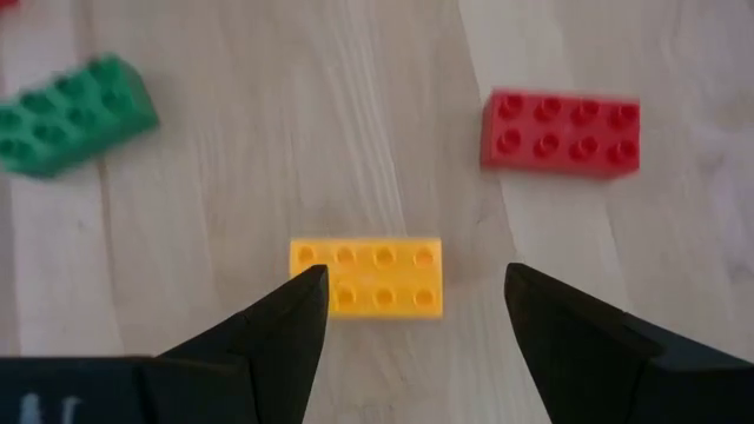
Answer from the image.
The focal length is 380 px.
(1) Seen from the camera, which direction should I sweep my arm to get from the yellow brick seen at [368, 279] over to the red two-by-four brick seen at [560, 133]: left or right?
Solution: right
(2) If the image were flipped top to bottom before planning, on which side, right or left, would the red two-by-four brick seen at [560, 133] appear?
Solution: right
